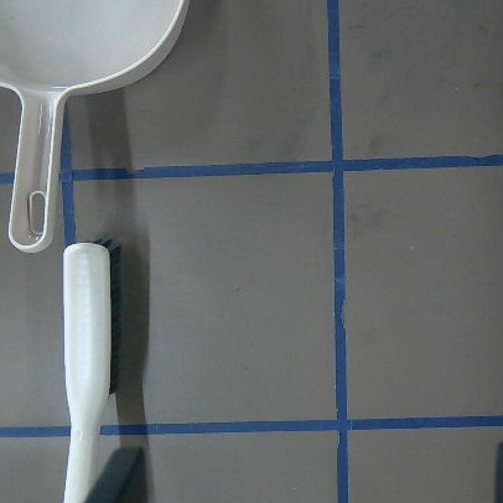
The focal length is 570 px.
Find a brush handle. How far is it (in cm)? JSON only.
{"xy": [87, 262], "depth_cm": 46.9}
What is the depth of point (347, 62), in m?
0.50
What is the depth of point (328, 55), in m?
0.50
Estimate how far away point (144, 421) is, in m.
0.54
